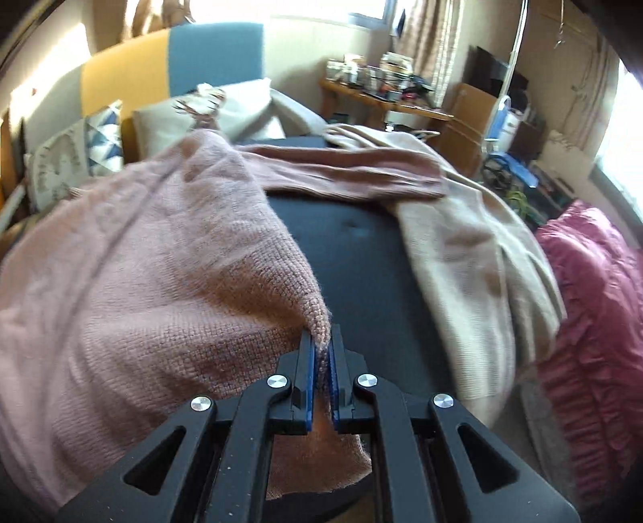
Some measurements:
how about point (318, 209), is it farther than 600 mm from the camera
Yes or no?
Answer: No.
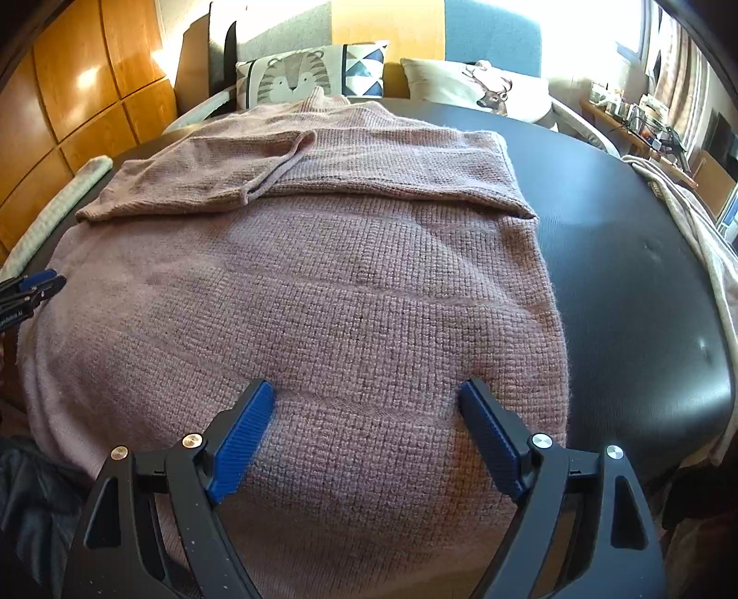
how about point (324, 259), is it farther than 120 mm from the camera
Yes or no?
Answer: Yes.
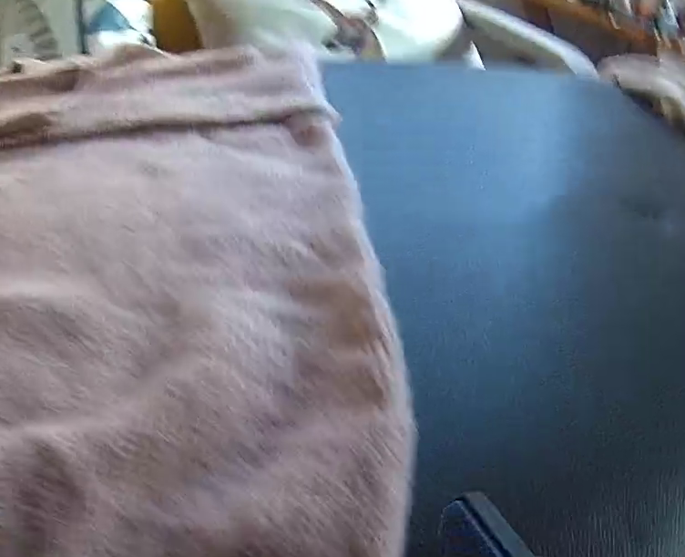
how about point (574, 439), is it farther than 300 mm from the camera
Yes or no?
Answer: No.
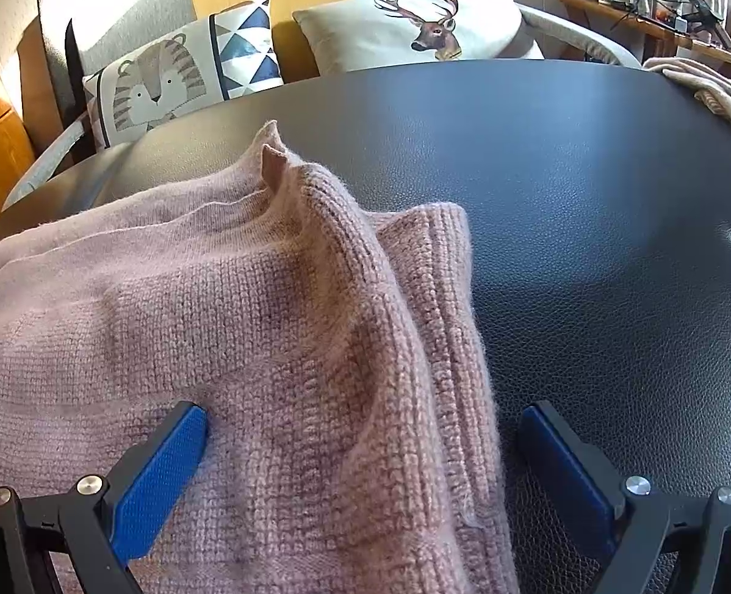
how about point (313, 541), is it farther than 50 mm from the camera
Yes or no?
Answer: Yes.
